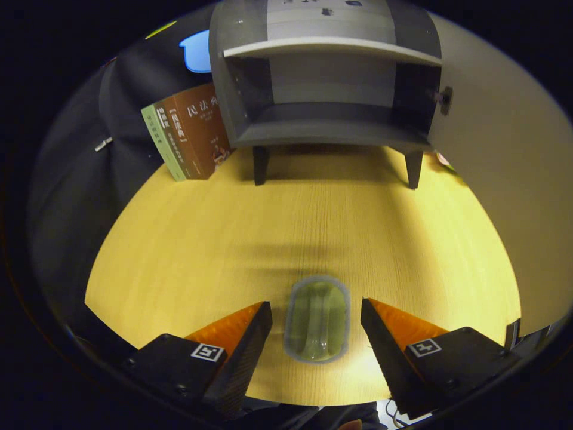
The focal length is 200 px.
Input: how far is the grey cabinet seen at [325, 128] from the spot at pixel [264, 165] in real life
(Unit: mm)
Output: 142
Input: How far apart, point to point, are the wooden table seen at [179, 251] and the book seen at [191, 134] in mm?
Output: 274
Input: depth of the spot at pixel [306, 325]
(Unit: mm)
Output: 195
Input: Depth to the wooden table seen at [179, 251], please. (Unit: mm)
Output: 316
